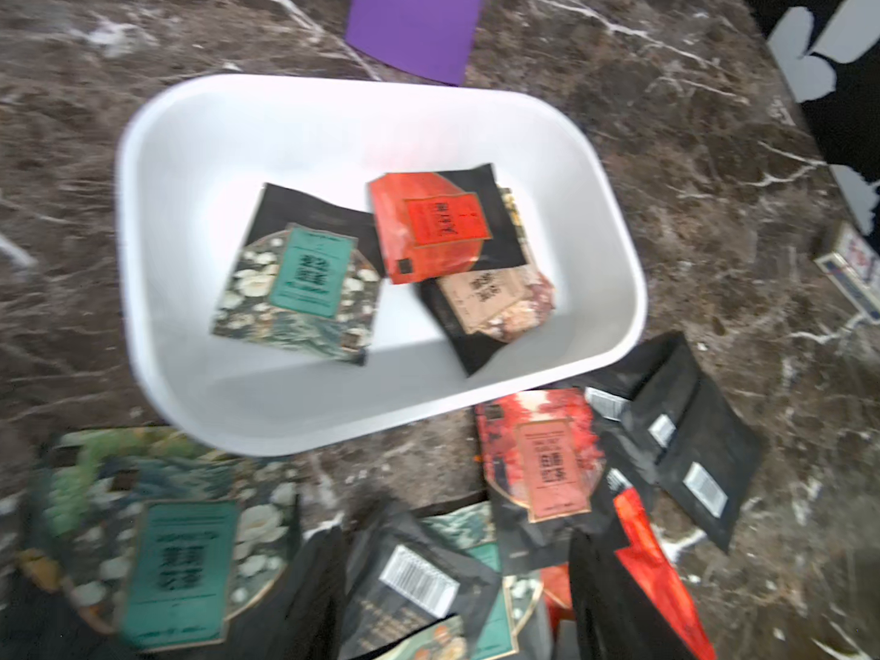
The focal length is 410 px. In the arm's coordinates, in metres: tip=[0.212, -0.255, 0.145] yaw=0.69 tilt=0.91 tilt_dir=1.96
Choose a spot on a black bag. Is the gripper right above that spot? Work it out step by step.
Black bag: at (418, 575)
Where the gripper would land: (380, 525)
Error right in the image ≈ 0.020 m
Error up in the image ≈ -0.022 m
Image right, in the arm's axes = (cos(yaw), sin(yaw)) = (cos(0.69), sin(0.69)) = (0.771, 0.637)
Image up, in the arm's axes = (-sin(yaw), cos(yaw)) = (-0.637, 0.771)
Move = error right × image right + error up × image up = 0.020 × (0.771, 0.637) + (-0.022) × (-0.637, 0.771) = (0.029, -0.004) m
Target = tip + move = (0.212, -0.255) + (0.029, -0.004) = (0.241, -0.259) m
Distance to move = √(0.029² + (-0.004)²) = 0.029 m
Lined up (within 0.02 m)? 0.029 ≥ 0.02, so no
